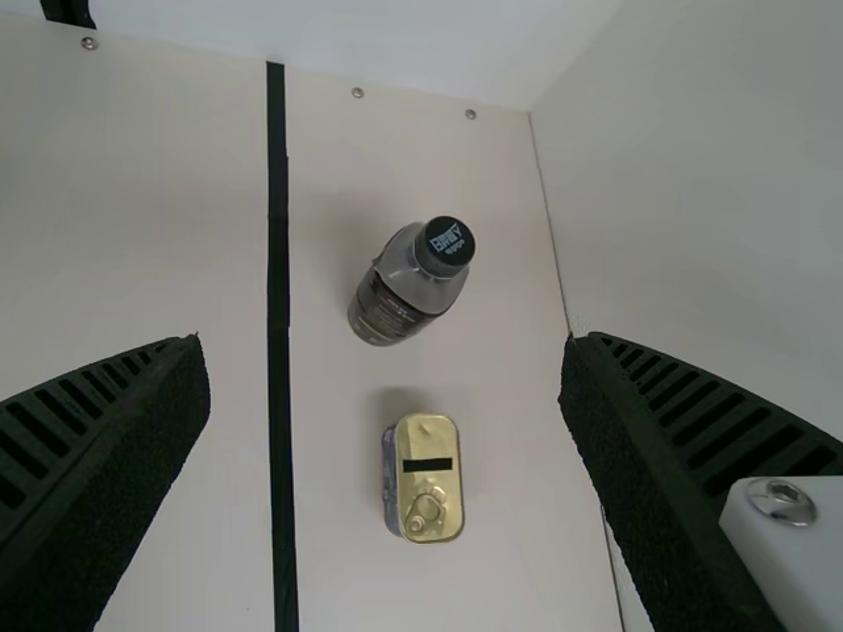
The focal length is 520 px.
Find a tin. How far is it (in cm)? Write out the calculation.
Location: (424, 481)
Edges: (422, 413), (424, 542)
Size in pixels = √((424 − 422)² + (542 − 413)²) = 129 px
Physical size ≈ 9.9 cm
Distance = focal length × physical size / size in pixels = 520 × 9.9 / 129 = 39.9 cm
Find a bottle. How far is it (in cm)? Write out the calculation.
Location: (395, 296)
Edges: (378, 255), (448, 309)
Size in pixels = √((448 − 378)² + (309 − 255)²) = 88 px
Physical size ≈ 6.5 cm
Distance = focal length × physical size / size in pixels = 520 × 6.5 / 88 = 38.4 cm
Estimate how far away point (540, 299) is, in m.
0.573
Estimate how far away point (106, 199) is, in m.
0.438
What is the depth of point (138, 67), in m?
0.487
